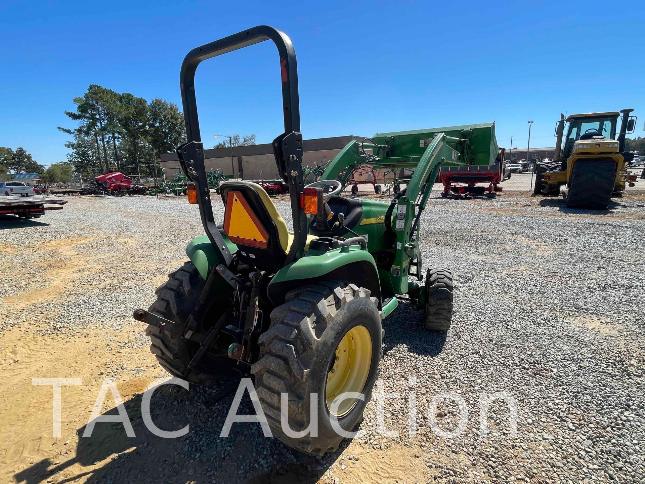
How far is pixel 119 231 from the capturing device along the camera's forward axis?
36.6ft

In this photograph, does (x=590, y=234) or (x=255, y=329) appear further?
(x=590, y=234)

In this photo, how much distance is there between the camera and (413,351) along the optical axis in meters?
3.58

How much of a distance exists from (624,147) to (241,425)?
17.8m

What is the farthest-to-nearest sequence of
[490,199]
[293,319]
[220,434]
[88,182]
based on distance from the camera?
[88,182] → [490,199] → [220,434] → [293,319]

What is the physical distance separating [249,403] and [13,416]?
182cm

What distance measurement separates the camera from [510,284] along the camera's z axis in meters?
5.47

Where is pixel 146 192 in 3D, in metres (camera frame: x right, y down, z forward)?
(-16.94, -4.78, 33.50)

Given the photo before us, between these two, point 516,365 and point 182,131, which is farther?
point 182,131

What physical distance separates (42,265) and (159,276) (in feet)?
9.65

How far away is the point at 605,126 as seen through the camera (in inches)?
552

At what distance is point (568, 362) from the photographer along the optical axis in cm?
332

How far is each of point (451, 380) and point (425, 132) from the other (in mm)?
3074

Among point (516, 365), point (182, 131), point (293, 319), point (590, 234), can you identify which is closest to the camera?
point (293, 319)

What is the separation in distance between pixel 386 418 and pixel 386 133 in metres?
3.67

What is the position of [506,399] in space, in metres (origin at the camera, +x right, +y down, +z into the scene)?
(1.52, 1.29, 2.86)

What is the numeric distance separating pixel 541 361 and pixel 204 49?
390cm

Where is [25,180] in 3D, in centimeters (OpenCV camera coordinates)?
(-3308, -682, 3859)

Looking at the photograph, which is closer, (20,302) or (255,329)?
(255,329)

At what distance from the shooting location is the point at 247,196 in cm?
225

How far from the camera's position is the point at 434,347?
12.0ft

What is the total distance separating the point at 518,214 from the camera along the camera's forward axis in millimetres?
12039

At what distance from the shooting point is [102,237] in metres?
10.1
